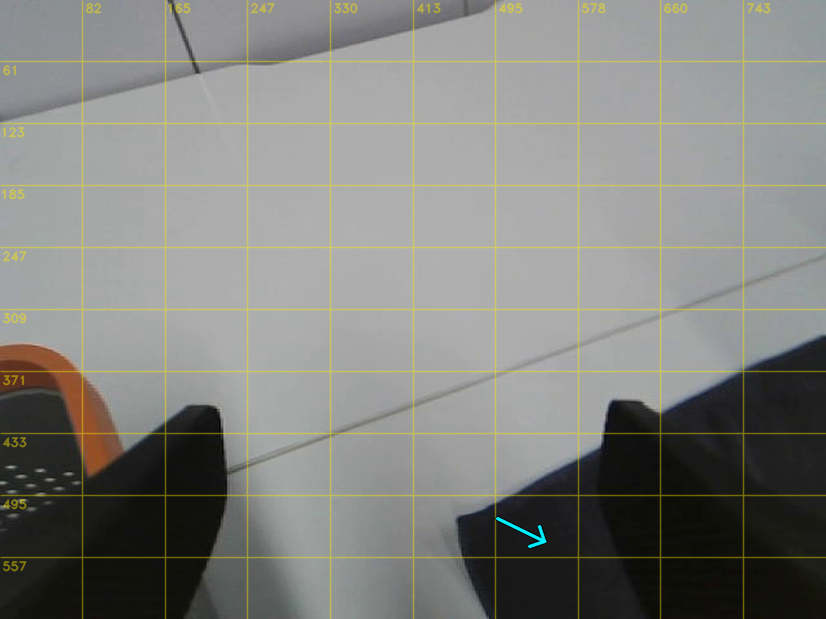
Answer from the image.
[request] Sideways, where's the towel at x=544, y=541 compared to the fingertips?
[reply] Right by 0.090 m.
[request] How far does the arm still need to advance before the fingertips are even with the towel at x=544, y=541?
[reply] 0.226 m.
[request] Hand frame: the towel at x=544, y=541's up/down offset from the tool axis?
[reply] Down by 0.232 m.
